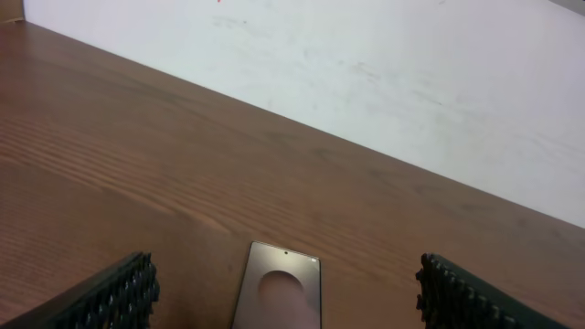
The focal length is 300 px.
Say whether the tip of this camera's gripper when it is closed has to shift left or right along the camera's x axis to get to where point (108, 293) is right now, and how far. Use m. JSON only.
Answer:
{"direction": "left", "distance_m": 0.044}

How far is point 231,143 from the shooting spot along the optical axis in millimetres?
456

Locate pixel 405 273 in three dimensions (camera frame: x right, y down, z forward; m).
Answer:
(0.132, 0.131, 0.355)

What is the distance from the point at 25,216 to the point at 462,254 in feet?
1.685

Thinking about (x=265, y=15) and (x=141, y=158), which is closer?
(x=141, y=158)

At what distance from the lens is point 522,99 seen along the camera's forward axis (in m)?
0.561

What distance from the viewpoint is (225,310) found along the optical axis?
0.246 metres

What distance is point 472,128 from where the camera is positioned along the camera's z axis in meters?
0.595

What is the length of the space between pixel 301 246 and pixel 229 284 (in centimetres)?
9.6

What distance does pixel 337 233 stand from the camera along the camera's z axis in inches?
14.67

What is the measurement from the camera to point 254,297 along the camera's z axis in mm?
264

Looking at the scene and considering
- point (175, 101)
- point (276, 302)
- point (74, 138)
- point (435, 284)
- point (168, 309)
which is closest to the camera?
point (435, 284)

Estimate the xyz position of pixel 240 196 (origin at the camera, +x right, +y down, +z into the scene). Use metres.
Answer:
(-0.067, 0.038, 0.367)

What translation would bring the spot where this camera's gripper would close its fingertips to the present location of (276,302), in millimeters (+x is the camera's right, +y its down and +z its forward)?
(-16, 91, 173)

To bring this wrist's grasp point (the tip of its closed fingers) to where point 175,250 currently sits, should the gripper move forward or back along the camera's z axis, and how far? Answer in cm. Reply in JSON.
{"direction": "forward", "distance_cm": 17.9}

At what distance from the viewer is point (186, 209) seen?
12.55 inches

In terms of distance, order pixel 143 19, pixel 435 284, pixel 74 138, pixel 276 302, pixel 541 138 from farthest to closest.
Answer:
pixel 541 138 → pixel 143 19 → pixel 74 138 → pixel 276 302 → pixel 435 284

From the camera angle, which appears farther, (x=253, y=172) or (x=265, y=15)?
(x=265, y=15)

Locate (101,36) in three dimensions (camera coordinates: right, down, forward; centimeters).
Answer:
(-37.1, -24.6, 56.1)

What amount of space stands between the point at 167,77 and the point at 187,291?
1.490 ft

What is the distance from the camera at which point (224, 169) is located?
39.9 centimetres

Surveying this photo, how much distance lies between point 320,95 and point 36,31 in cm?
53.4

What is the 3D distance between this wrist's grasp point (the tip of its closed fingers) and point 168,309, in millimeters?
185

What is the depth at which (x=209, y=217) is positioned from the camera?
1.052 feet

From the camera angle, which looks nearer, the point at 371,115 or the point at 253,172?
the point at 253,172

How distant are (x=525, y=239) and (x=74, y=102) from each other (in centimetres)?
77.1

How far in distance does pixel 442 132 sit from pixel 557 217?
0.375 meters
